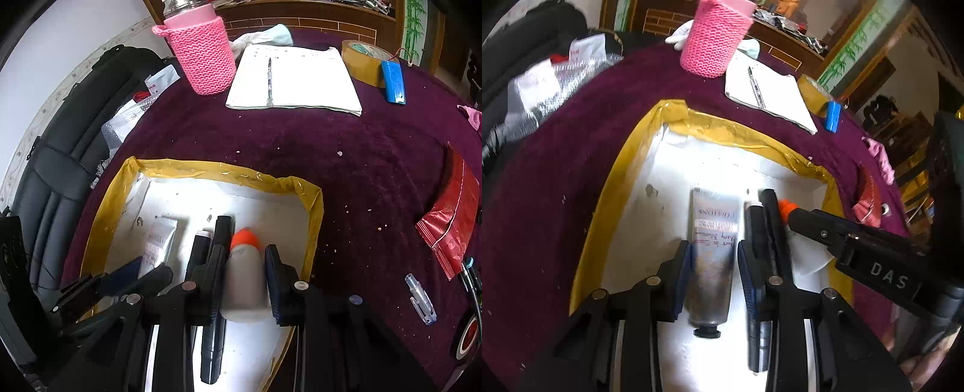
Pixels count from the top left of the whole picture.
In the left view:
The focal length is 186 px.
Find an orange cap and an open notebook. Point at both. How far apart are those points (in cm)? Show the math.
Orange cap: at (245, 239), depth: about 12.8 cm
Open notebook: at (298, 81), depth: about 20.3 cm
Difference across the image: about 20.4 cm
Depth difference = 20.3 - 12.8 = 7.5 cm
Straight-line distance = sqrt(difference across the image^2 + depth difference^2) = sqrt(20.4^2 + 7.5^2) = 21.7 cm
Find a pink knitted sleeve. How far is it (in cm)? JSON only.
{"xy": [202, 57], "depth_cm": 18.2}
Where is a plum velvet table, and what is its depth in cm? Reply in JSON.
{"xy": [376, 169], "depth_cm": 14.6}
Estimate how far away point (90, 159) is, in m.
0.70
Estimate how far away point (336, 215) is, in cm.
14.1
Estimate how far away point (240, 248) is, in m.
0.12
